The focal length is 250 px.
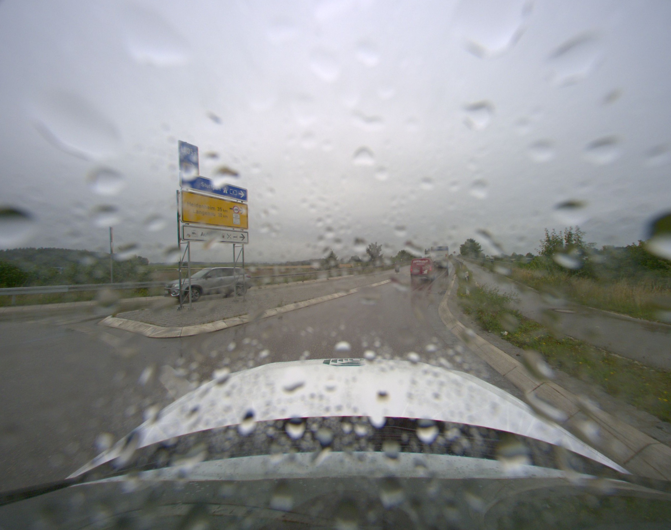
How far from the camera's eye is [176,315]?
7305 mm

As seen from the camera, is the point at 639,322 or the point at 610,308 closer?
the point at 639,322

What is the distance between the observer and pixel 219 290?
503 inches

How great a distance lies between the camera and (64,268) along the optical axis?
17.8 metres

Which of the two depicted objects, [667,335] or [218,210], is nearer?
[667,335]

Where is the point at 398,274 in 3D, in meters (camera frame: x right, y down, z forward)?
(6.31, 1.18, 27.18)

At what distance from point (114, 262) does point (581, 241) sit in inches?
1230

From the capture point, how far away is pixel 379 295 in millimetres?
12712

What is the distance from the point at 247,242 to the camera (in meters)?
9.76

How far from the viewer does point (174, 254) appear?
7897 millimetres

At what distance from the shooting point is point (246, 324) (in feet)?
23.3

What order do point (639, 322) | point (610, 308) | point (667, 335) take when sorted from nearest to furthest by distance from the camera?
point (667, 335) → point (639, 322) → point (610, 308)

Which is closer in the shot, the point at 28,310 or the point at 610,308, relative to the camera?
the point at 610,308

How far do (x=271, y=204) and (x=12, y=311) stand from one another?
11864 mm

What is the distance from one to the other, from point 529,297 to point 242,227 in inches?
442

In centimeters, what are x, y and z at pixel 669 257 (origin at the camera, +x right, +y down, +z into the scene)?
(1310, -23, 997)

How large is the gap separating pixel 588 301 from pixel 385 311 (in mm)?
6462

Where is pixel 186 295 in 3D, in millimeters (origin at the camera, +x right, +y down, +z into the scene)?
(-7188, 1470, 11742)

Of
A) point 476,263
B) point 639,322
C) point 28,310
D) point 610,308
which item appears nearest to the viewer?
point 639,322

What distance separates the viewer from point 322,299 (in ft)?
36.0

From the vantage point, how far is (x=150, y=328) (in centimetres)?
604

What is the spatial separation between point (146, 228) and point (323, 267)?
30.5 metres

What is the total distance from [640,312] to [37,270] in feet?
95.1
